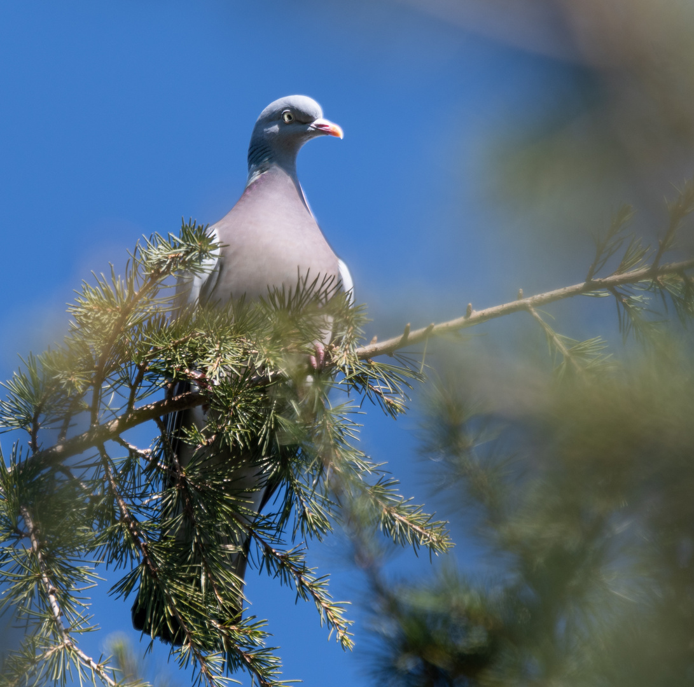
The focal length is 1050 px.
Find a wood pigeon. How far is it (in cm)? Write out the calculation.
Location: (252, 270)
Endpoints: (169, 640), (298, 95)
Size in pixels = √((298 - 169)² + (640 - 95)²) = 560 px
Real size ≈ 38.0 cm
Distance from the camera = focal length · real size / size in pixels = 1050 · 38.0 / 560 = 71.2 cm
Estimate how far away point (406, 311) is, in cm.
53.1
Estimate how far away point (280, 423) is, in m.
0.53
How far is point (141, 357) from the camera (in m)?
0.53
